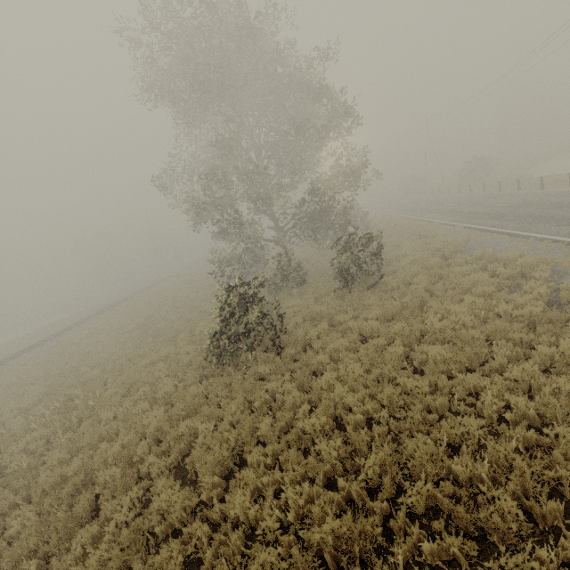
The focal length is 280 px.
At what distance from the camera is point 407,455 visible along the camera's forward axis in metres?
5.25

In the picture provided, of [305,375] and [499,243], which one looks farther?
[499,243]

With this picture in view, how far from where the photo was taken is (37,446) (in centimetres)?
972

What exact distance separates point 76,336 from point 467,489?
31740 mm

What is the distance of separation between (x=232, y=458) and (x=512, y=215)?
2002 cm

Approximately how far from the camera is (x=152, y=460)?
283 inches

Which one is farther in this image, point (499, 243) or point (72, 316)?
point (72, 316)

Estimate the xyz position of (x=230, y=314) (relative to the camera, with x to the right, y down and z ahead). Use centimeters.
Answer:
(-201, 109, 1045)

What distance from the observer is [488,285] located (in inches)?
396

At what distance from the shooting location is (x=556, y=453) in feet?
14.1

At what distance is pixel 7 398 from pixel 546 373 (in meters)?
24.0

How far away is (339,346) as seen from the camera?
363 inches

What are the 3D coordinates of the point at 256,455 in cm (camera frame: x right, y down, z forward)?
(-63, 372, 621)

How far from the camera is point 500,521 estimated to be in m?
3.70

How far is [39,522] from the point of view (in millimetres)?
6234

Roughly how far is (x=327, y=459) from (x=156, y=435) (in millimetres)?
5152

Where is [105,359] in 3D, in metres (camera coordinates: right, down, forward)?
(-10.39, 4.31, 16.50)

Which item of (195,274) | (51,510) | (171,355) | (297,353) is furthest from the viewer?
(195,274)

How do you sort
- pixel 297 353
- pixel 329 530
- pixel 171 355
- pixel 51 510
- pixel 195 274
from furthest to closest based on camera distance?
pixel 195 274, pixel 171 355, pixel 297 353, pixel 51 510, pixel 329 530

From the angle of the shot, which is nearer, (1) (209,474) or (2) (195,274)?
(1) (209,474)

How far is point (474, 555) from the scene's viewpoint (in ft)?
12.7
